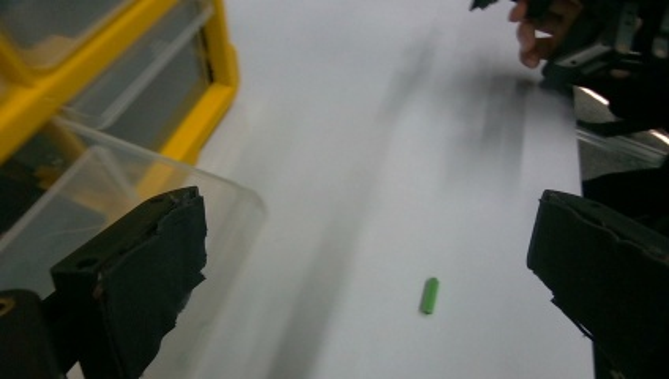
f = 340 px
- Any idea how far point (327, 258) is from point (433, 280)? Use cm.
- 7.4 centimeters.
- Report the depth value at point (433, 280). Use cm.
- 23.6 centimeters.
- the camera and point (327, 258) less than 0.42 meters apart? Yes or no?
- Yes.
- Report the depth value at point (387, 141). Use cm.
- 30.0 centimeters.
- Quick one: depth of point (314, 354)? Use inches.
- 8.1 inches.
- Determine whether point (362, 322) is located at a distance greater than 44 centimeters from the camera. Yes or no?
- No.
